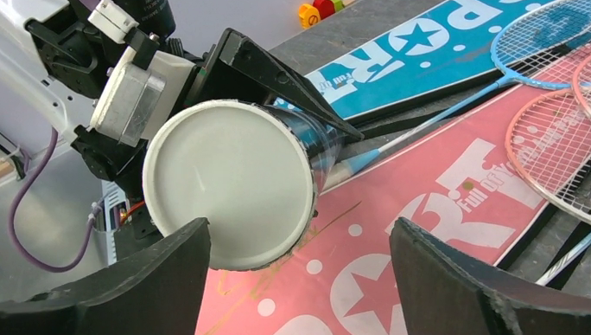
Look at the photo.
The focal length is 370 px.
Find the distance between point (231,58) and the camera.
Answer: 246 mm, roughly.
Please report the distance between the lens and point (406,215).
Answer: 410 mm or so.
From this vantage point, how far off is point (108,116)?
Answer: 210 mm or so.
Camera-to-point (262,187) range?
Answer: 143 mm or so.
Between point (406,215) and point (225,66), how far is it?
Answer: Roughly 259 mm in a straight line.
How distant is point (231,58) from point (108,116)?
Answer: Around 84 mm.
